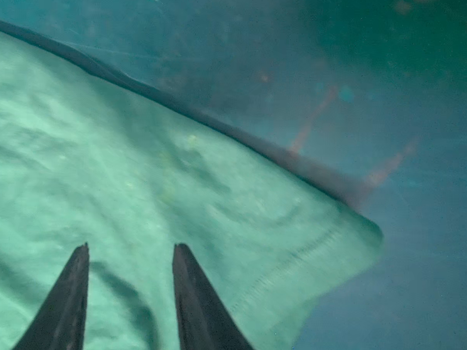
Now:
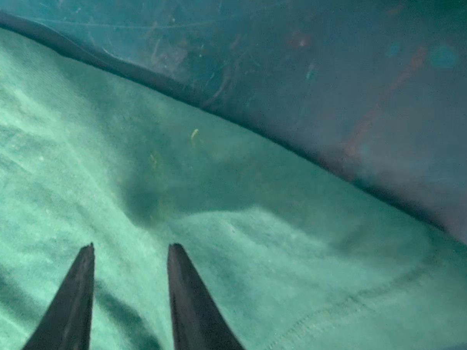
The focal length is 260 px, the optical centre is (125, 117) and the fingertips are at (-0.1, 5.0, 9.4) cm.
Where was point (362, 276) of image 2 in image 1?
[300, 238]
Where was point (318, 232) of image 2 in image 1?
[273, 209]
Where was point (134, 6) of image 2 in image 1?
[149, 42]
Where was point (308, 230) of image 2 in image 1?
[266, 208]
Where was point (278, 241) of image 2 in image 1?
[247, 217]
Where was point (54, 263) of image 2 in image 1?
[65, 249]
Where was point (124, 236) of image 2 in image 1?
[130, 221]
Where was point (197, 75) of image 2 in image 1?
[193, 96]
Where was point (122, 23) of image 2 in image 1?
[139, 53]
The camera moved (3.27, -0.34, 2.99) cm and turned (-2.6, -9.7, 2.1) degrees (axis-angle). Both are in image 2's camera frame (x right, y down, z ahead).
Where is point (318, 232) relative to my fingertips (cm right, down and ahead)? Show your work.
Same point in image 1: (273, 209)
Lens distortion: small
Corrected for the turn = (273, 209) rotated by (2.6, 9.7, -2.1) degrees = (339, 199)
Parallax in y = 199 − 232 = -33 px
Pixels from centre = 199 − 117 = 82 px
Depth = (focal length × move down − pixels from centre × move ahead) / parallax = (260 × (-0.34) − 82 × 2.99) / (-33) = (-88.4 − 245.18) / (-33) = -333.58 / (-33) = 10.1 cm
Right of the camera ≈ 7.5 cm
Down from the camera ≈ 4.2 cm
Offset = (right, down, depth) − fingertips = (7.5, 4.2, 10.1) − (-0.1, 5.0, 9.4) = (7.6, -0.8, 0.7) cm
Would the fingertips close on that exact spot? no
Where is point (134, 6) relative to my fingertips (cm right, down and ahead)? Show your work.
Same point in image 1: (149, 42)
Lens distortion: small
Corrected for the turn = (149, 42) rotated by (2.6, 9.7, -2.1) degrees = (192, 25)
Parallax in x = 192 − 134 = 58 px
Pixels from centre = 192 − 125 = 67 px
Depth = (focal length × move right − pixels from centre × move ahead) / parallax = (260 × 3.27 − 67 × 2.99) / 58 = (850.2 − 200.33) / 58 = 649.87 / 58 = 11.2 cm
Right of the camera ≈ 0.4 cm
Down from the camera ≈ -4.5 cm
Offset = (right, down, depth) − fingertips = (0.4, -4.5, 11.2) − (-0.1, 5.0, 9.4) = (0.5, -9.5, 1.8) cm
Would the fingertips close on that exact spot? no
